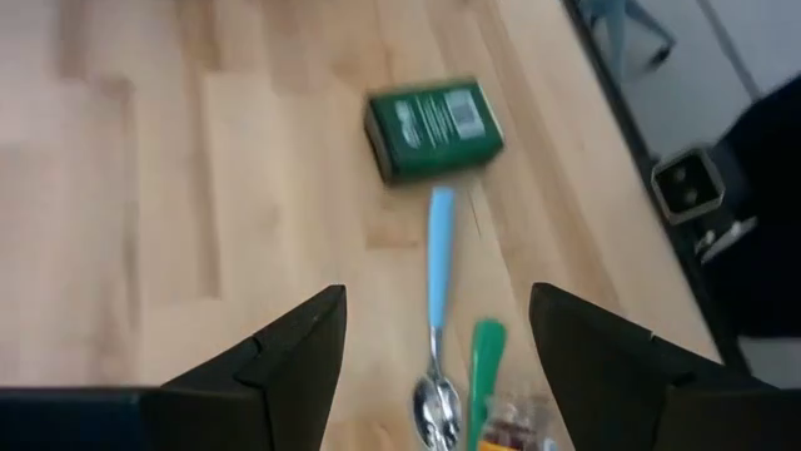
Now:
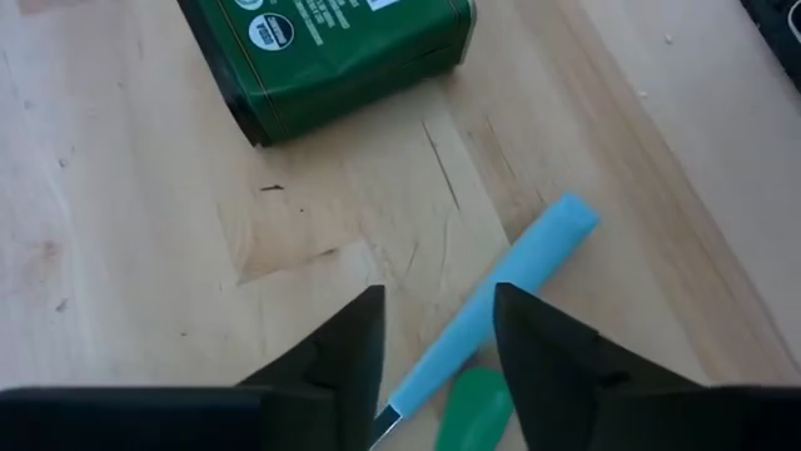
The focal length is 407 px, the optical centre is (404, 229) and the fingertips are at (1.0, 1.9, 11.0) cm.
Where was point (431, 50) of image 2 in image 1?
[479, 159]
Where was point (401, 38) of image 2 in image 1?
[469, 150]
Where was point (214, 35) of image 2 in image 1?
[388, 130]
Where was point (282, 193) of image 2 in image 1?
[393, 211]
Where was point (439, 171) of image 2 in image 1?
[473, 216]
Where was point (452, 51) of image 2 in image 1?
[487, 158]
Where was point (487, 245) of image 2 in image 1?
[492, 259]
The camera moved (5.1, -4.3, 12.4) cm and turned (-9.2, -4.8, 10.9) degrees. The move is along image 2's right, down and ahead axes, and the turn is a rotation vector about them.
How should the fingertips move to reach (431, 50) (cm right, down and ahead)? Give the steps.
In image 1: (479, 159)
Lens distortion: small
Corrected for the turn = (479, 159) rotated by (9.2, 4.8, -10.9) degrees = (497, 70)
Disparity in x = 497 − 431 = 66 px
Pixels from centre = 497 − 404 = 93 px
Depth = (focal length × move right − pixels from centre × move ahead) ÷ disparity = (407 × 5.1 − 93 × 12.4) ÷ 66 = (2075.7 − 1153.2) ÷ 66 = 922.5 ÷ 66 = 14.0 cm
Right of the camera = (x − centre x) × depth ÷ focal length = (431 − 404) × 14.0 ÷ 407 = 0.9 cm
Down from the camera = (y − centre y) × depth ÷ focal length = (50 − 229) × 14.0 ÷ 407 = -6.2 cm
Offset = (right, down, depth) − fingertips = (0.9, -6.2, 14.0) − (1.0, 1.9, 11.0) = (-0.1, -8.1, 3.0) cm
Is that point where the fingertips would close? no
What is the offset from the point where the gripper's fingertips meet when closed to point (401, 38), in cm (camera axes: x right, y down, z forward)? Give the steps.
In image 1: (469, 150)
Lens distortion: small
Corrected for the turn = (469, 150) rotated by (9.2, 4.8, -10.9) degrees = (485, 63)
Disparity in x = 485 − 401 = 84 px
Pixels from centre = 485 − 404 = 81 px
Depth = (focal length × move right − pixels from centre × move ahead) ÷ disparity = (407 × 5.1 − 81 × 12.4) ÷ 84 = (2075.7 − 1004.4) ÷ 84 = 1071.3 ÷ 84 = 12.8 cm
Right of the camera = (x − centre x) × depth ÷ focal length = (401 − 404) × 12.8 ÷ 407 = -0.1 cm
Down from the camera = (y − centre y) × depth ÷ focal length = (38 − 229) × 12.8 ÷ 407 = -6.0 cm
Offset = (right, down, depth) − fingertips = (-0.1, -6.0, 12.8) − (1.0, 1.9, 11.0) = (-1.1, -7.9, 1.8) cm
Is that point where the fingertips would close? no
